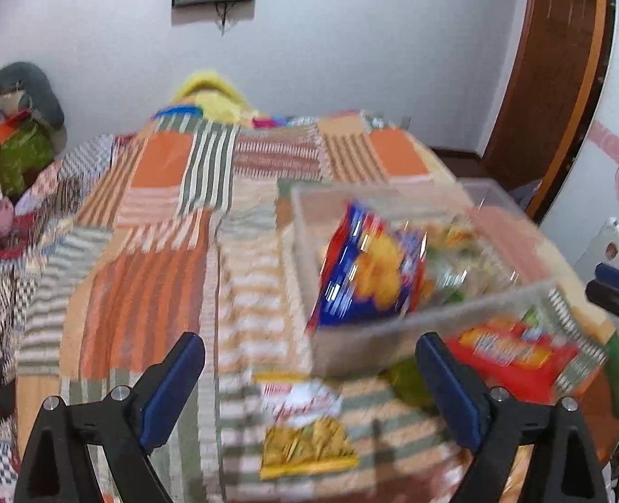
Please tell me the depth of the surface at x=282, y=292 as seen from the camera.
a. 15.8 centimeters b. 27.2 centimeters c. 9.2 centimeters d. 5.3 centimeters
b. 27.2 centimeters
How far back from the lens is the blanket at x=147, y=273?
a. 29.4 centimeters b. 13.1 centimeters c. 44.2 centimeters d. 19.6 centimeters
a. 29.4 centimeters
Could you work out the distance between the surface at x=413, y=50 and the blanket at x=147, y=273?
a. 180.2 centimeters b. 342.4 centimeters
a. 180.2 centimeters
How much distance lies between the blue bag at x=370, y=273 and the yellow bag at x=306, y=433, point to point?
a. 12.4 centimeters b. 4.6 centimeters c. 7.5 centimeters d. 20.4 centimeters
a. 12.4 centimeters
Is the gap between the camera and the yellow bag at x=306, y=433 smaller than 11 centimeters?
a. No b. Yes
a. No
